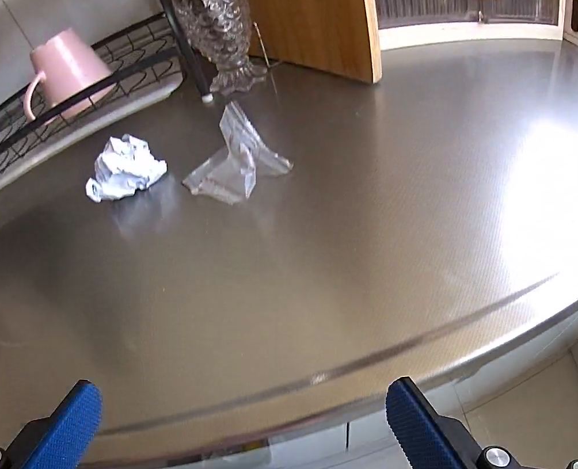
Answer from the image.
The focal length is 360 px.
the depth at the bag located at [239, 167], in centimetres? 23.1 cm.
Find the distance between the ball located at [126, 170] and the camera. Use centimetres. 26.1 cm.
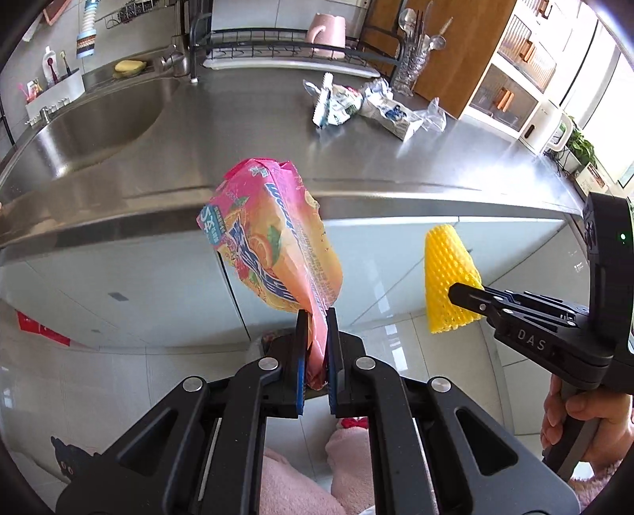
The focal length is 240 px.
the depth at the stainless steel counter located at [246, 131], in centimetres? 25.1 cm.
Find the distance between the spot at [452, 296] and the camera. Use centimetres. 16.4 cm.
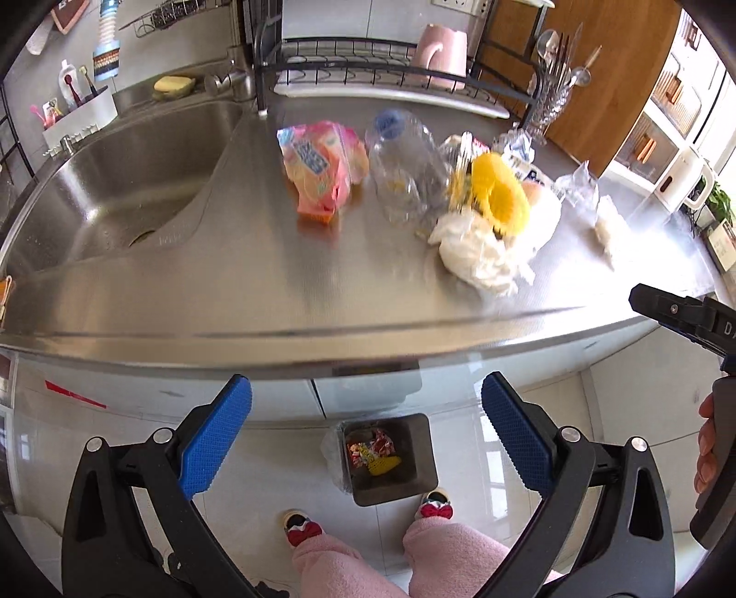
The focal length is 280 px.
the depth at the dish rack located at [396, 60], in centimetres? 40.4 cm.
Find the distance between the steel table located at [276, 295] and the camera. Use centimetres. 18.0 cm.
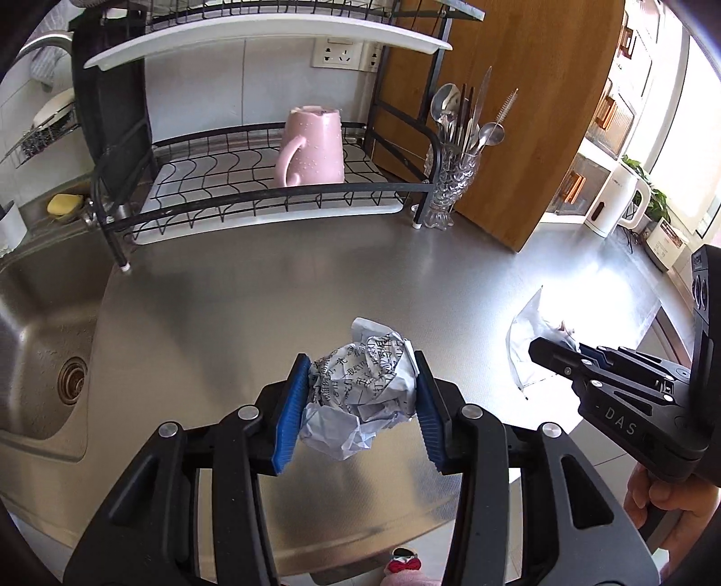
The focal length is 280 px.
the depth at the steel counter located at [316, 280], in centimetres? 29.3 cm.
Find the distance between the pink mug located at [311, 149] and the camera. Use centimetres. 28.8 cm.
